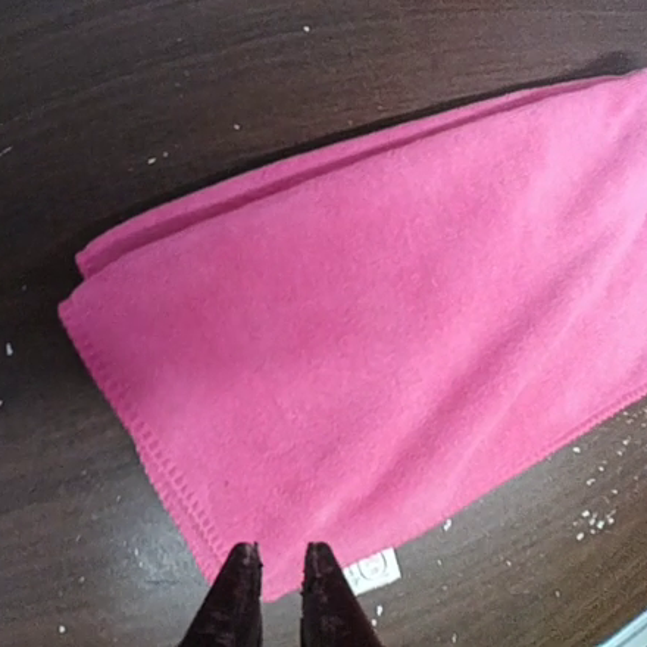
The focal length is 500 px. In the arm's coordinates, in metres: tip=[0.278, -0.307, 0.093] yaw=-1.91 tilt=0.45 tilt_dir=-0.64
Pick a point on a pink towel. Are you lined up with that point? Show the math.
Pink towel: at (343, 338)
Spot straight below the gripper: (250, 462)
Error right in the image ≈ 0.032 m
Error up in the image ≈ 0.043 m
Image right, in the arm's axes = (cos(yaw), sin(yaw)) = (cos(-1.91), sin(-1.91)) = (-0.333, -0.943)
Image up, in the arm's axes = (-sin(yaw), cos(yaw)) = (0.943, -0.333)
Move = error right × image right + error up × image up = 0.032 × (-0.333, -0.943) + 0.043 × (0.943, -0.333) = (0.030, -0.044) m
New position = tip + move = (0.278, -0.307) + (0.030, -0.044) = (0.308, -0.351) m
Length of the move = √(0.030² + (-0.044)²) = 0.053 m
Lined up (within 0.02 m)? 0.053 ≥ 0.02, so no
